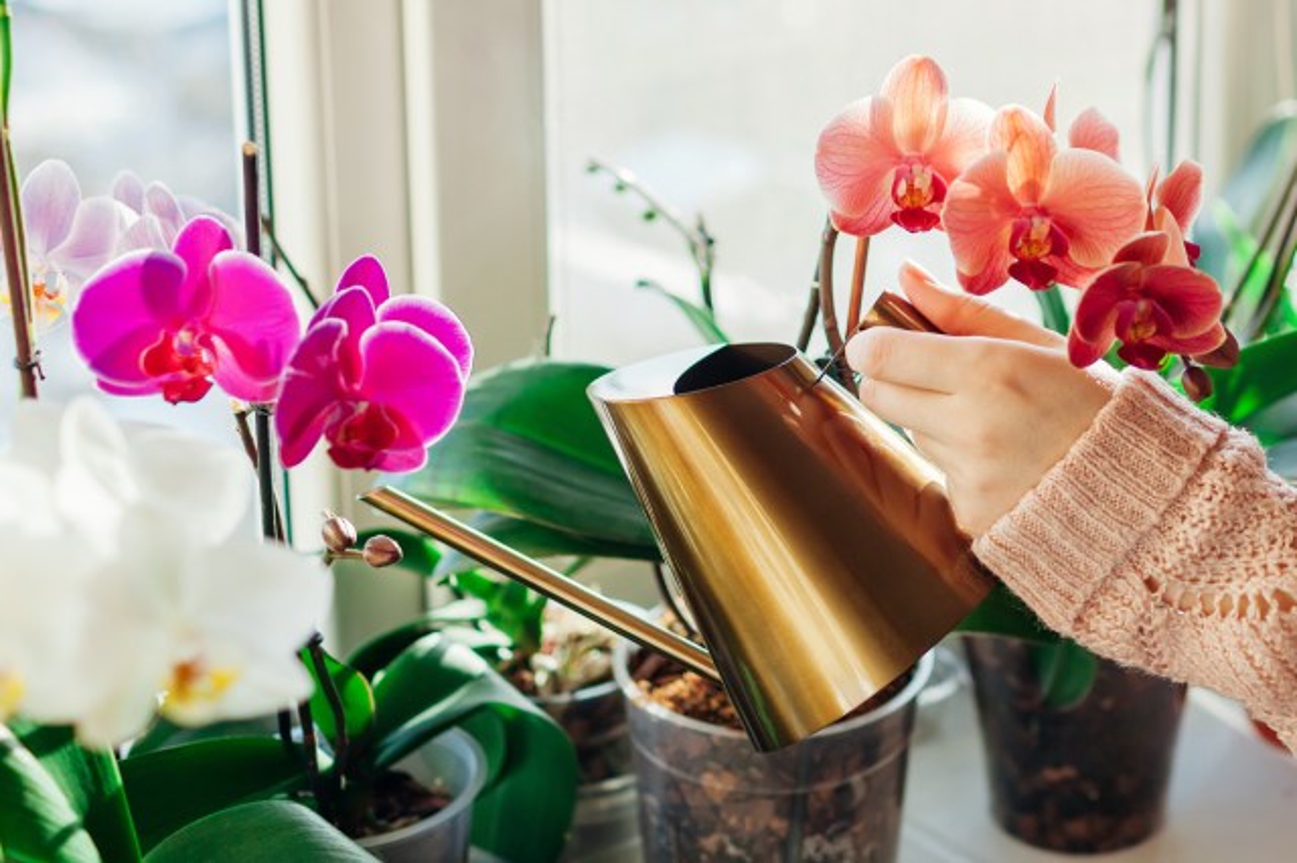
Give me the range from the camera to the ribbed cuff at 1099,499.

About 83.0 centimeters.

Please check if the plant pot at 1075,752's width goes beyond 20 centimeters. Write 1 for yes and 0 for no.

0

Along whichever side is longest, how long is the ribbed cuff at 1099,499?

About 9.9 centimeters.

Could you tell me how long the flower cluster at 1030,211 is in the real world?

About 16.4 centimeters.

